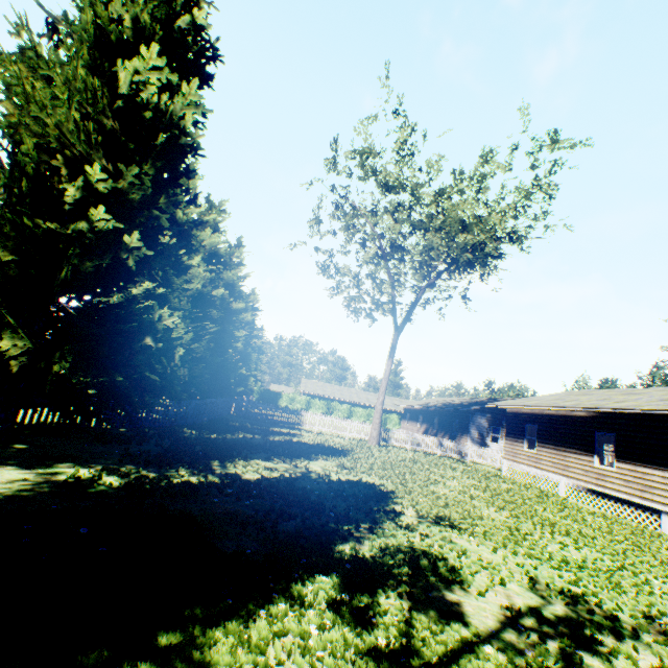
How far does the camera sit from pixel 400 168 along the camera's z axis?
18828 mm

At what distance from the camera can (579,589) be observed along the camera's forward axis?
19.1ft

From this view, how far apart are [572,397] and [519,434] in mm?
3832

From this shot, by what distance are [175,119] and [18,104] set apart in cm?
303

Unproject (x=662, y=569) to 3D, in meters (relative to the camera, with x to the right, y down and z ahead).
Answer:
(7.79, 5.58, 7.92)

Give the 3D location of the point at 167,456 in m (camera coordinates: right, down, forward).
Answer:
(-4.28, 3.15, 8.59)

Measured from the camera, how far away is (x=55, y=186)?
755 centimetres

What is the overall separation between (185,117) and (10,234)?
540 cm

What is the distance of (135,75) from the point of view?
7.57 m

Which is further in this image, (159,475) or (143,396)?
(143,396)

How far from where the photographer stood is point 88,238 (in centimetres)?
743

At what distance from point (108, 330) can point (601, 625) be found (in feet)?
33.7

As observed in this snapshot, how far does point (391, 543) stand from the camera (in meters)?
6.06

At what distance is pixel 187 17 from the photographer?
28.8 feet

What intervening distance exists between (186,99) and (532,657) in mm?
11936

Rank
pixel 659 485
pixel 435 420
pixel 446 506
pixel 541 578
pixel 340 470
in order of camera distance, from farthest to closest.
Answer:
pixel 435 420, pixel 659 485, pixel 340 470, pixel 446 506, pixel 541 578

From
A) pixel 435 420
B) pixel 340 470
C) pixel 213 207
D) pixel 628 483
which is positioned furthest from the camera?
pixel 435 420

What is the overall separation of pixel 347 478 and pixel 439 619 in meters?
6.90

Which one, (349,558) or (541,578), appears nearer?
(349,558)

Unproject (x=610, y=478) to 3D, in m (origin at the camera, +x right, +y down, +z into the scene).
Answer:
(12.22, 6.40, 14.79)

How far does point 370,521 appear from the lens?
23.2ft

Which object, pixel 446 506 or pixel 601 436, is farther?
pixel 601 436

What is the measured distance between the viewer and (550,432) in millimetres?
18734
